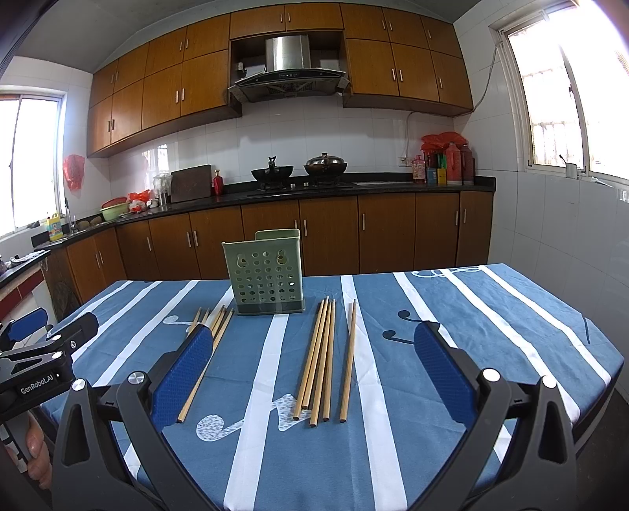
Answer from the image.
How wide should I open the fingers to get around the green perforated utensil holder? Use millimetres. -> It's about 128 mm across.
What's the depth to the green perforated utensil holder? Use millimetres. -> Approximately 408 mm.
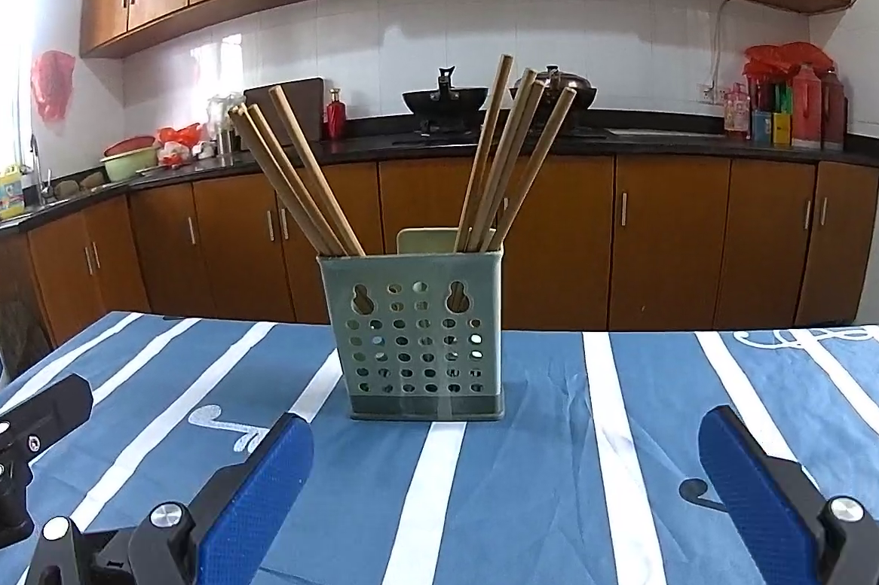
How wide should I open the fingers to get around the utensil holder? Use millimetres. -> It's about 128 mm across.
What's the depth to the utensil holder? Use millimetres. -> Approximately 331 mm.
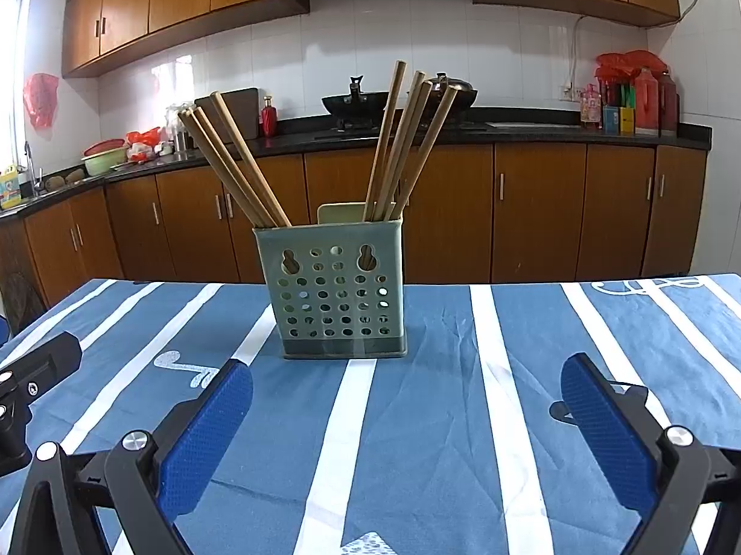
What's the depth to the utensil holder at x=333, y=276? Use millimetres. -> Approximately 329 mm.
